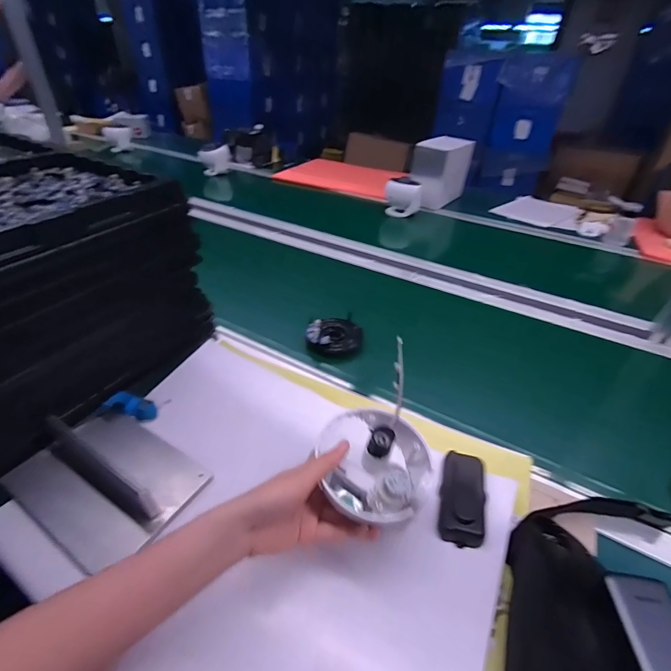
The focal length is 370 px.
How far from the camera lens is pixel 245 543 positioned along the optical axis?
1.032ft

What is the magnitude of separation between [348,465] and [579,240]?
1199 millimetres

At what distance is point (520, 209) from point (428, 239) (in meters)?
0.333

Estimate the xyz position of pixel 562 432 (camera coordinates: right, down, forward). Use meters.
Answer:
(0.498, 0.212, 0.812)

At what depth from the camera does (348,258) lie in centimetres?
85.9

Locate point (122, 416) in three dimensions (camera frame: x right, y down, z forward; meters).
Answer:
(-0.296, 0.112, 0.515)

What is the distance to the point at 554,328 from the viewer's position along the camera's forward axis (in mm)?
809

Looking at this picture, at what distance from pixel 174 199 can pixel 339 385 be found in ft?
1.187

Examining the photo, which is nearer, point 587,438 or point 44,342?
point 44,342

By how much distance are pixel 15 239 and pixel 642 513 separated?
28.70 inches

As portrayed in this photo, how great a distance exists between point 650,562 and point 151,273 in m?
0.675

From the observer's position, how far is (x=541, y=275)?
127.7 centimetres

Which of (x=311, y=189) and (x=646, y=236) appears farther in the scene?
(x=311, y=189)

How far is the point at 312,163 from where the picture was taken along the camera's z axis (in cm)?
164.5

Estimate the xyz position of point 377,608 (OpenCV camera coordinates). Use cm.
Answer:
(4.0, 26.2, 35.6)

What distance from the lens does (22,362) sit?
41.3cm

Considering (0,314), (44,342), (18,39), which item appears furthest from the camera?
(18,39)

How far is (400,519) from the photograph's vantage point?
0.333 m

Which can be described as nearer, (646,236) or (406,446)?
(406,446)

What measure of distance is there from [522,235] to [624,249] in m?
0.287

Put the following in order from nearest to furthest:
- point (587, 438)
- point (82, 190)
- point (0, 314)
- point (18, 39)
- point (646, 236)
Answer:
point (0, 314)
point (82, 190)
point (587, 438)
point (646, 236)
point (18, 39)

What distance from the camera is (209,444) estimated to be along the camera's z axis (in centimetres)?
53.8

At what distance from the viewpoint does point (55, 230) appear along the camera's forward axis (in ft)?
1.294
